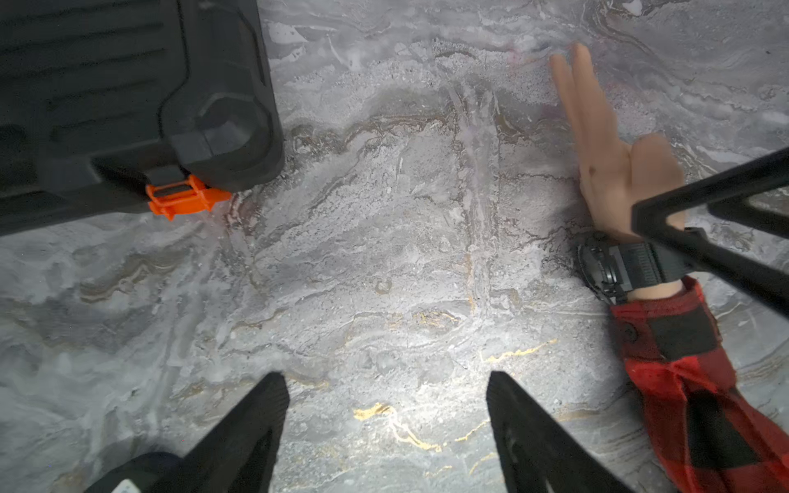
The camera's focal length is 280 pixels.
Q1. In photo terms, if a rope tied to the large black tool case at (138, 110) is pulled leftwards, does the large black tool case at (138, 110) move away from the centre or toward the centre?
A1. away from the centre

Q2. To retreat from the watch at (620, 268), should a gripper at the image's centre head right or left in the picture?
A2. left

Q3. To reach the large black tool case at (138, 110) from the image centre, should the gripper move towards or away from the image's left edge?
A3. towards

